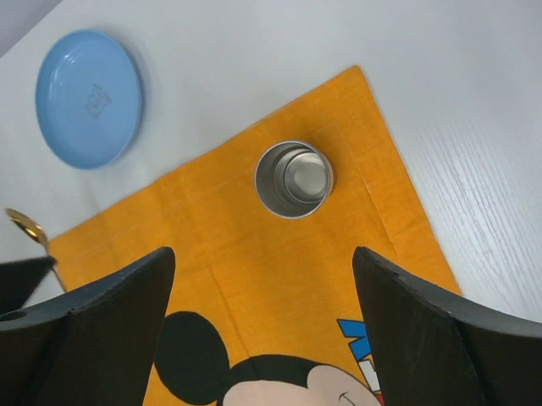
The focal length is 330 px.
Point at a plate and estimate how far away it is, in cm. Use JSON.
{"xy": [87, 86], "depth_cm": 50.1}
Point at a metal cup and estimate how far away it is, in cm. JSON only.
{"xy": [294, 173], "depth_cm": 40.8}
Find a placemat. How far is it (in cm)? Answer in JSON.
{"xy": [264, 327], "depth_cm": 44.3}
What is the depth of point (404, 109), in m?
0.362
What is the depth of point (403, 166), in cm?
36.6
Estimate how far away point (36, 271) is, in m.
0.346
